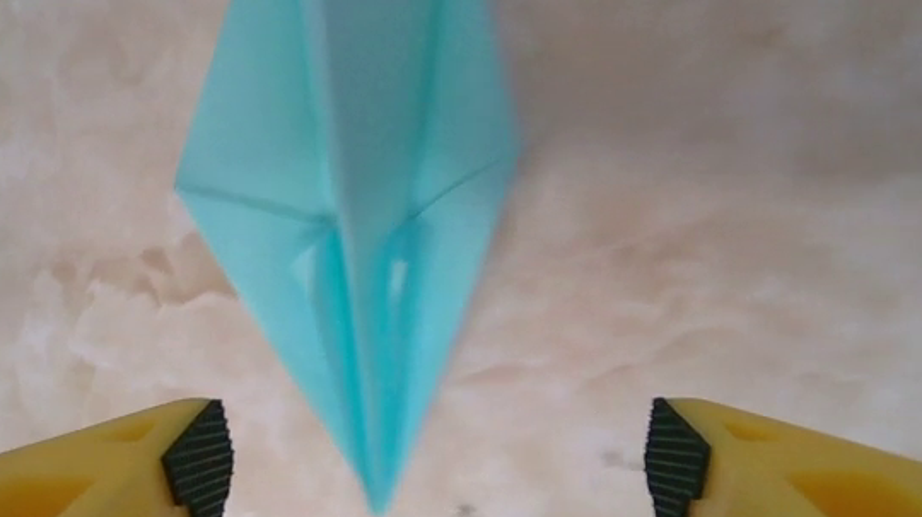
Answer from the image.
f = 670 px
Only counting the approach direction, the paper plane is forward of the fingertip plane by 135 millimeters.
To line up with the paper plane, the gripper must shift left.
